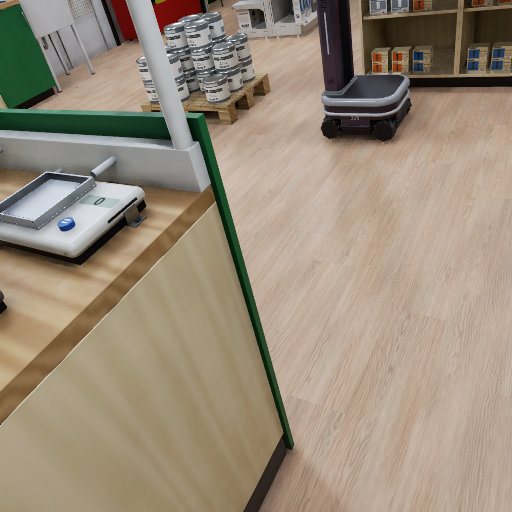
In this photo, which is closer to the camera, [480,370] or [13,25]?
[480,370]

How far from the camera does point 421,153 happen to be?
8.127 feet

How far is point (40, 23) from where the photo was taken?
4512 millimetres

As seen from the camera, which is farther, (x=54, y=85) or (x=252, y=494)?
(x=54, y=85)

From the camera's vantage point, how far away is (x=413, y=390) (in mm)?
1411

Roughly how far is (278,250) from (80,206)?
1375mm

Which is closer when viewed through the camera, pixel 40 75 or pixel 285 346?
pixel 285 346

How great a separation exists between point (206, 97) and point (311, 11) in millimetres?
2124

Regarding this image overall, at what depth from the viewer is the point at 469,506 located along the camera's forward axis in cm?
114.0

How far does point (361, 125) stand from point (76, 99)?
308.0 centimetres

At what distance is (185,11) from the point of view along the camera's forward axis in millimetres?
6313

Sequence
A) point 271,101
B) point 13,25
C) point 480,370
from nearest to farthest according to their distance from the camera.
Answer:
point 480,370, point 271,101, point 13,25

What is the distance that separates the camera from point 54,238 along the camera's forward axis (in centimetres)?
68.7

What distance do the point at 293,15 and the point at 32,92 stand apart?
272.8 centimetres

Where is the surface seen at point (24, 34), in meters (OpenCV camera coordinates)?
(-2.147, -2.054, 4.358)

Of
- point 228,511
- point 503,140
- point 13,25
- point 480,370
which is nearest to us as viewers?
point 228,511

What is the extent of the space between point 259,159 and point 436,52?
159.3 cm

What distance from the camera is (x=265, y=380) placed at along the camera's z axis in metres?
1.130

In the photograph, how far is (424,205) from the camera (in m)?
2.118

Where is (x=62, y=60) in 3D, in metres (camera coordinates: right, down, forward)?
(-2.163, -2.186, 5.254)

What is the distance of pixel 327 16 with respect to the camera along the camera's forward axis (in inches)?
95.99

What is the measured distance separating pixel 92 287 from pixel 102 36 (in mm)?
6149

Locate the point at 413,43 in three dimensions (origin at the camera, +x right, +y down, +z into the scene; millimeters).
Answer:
(1136, -1533, 3390)
